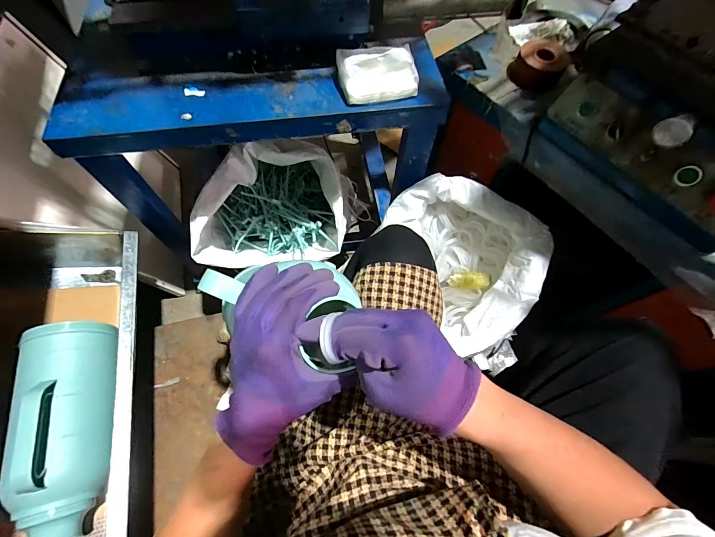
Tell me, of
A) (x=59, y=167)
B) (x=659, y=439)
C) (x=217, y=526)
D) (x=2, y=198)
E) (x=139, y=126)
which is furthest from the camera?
(x=59, y=167)

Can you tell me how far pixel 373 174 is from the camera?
1.12m

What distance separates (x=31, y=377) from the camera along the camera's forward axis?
0.57 meters

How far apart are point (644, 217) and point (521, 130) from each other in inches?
10.32

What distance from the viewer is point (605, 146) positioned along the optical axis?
567 millimetres

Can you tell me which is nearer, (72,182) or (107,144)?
(107,144)

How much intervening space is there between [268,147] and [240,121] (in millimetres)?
247

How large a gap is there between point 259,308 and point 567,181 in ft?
2.12

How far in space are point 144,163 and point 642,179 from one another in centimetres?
132.5

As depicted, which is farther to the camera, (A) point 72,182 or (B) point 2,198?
(A) point 72,182

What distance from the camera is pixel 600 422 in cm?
45.0

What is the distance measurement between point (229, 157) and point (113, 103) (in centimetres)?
27.4

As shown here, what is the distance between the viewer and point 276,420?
28.7cm

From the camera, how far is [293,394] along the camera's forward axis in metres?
0.29

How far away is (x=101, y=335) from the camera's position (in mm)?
657

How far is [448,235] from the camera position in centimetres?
83.8

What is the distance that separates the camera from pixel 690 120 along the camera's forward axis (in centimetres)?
44.3

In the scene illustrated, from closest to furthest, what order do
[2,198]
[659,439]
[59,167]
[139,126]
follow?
1. [659,439]
2. [139,126]
3. [2,198]
4. [59,167]

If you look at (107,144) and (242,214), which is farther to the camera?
(242,214)

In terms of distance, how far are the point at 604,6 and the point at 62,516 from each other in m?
1.49

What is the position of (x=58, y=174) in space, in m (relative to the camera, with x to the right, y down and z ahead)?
(-0.723, -0.228, 0.782)

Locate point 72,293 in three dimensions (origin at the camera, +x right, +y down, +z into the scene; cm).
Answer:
(-69.1, 6.0, 78.9)

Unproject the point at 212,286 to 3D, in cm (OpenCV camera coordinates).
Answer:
(-15.5, 1.9, 34.9)
